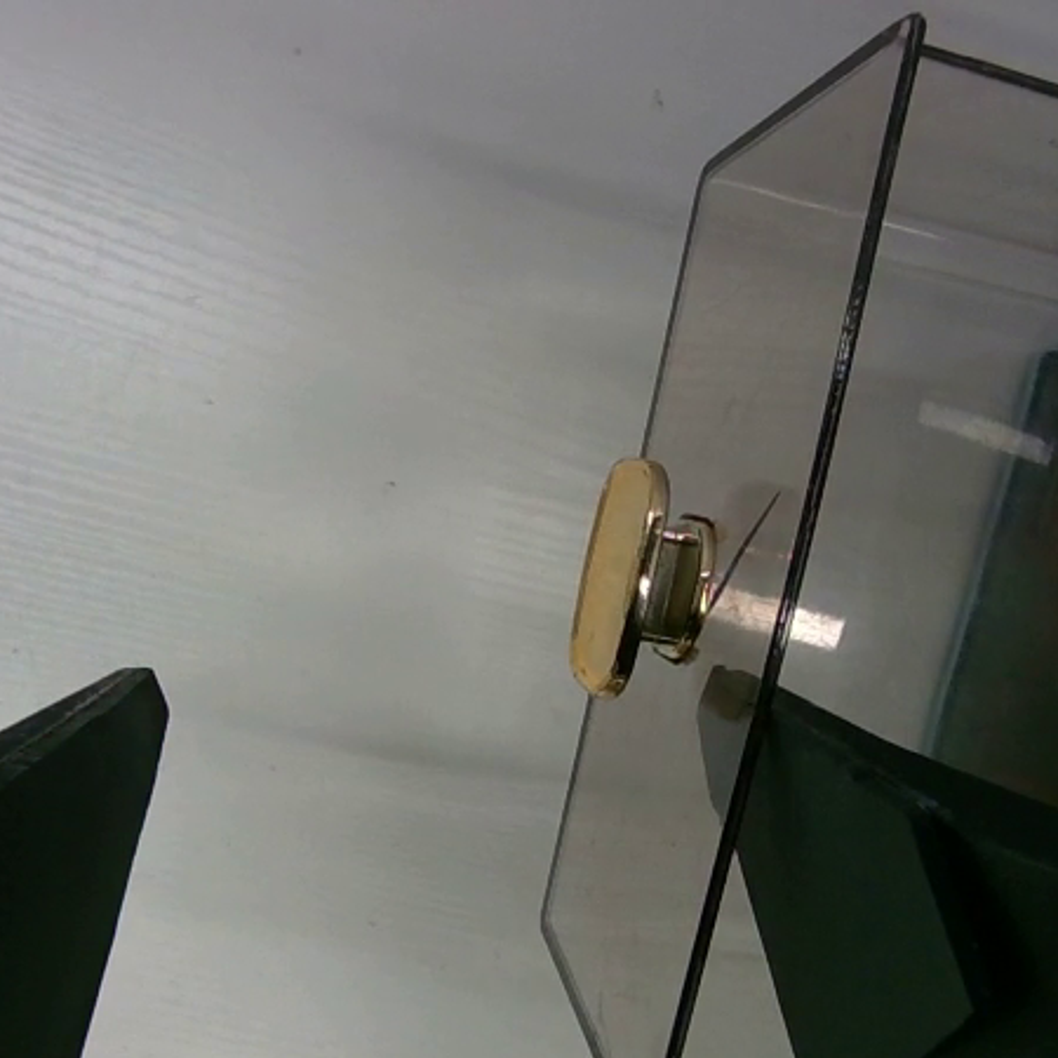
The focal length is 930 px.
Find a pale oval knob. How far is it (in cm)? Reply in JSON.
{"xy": [643, 586], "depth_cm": 14.0}
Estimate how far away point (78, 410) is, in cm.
24.0
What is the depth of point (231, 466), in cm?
24.8
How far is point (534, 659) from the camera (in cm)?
26.9
